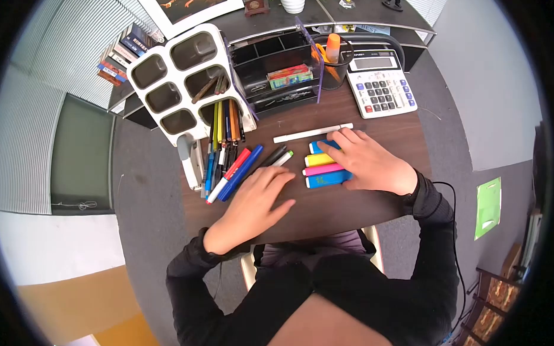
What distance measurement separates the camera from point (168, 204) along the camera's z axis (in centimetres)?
124.5

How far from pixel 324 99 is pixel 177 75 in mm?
301

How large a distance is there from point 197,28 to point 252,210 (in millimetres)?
301

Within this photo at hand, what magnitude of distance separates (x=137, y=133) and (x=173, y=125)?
5.101 ft

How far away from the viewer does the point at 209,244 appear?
266 millimetres

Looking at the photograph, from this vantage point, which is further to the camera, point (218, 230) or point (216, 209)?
point (216, 209)

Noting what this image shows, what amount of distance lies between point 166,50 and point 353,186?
40.0cm

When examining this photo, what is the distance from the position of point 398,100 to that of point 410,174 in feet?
0.666

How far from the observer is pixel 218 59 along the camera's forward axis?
0.241 meters

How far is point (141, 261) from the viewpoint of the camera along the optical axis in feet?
4.331

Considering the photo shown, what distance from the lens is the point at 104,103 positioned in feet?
4.085

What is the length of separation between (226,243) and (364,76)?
0.429m

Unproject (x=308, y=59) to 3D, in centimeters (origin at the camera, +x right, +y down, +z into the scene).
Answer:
(5.8, -20.2, 27.7)

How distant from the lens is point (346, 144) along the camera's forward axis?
0.279 meters

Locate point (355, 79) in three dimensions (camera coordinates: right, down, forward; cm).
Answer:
(17.3, -20.1, 33.4)

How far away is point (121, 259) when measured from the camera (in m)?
1.322

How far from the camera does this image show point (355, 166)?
26.7 centimetres

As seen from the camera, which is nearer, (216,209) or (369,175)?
(369,175)

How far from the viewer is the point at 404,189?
222 mm

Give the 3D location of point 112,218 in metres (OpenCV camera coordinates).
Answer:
(-1.849, 0.540, 1.377)
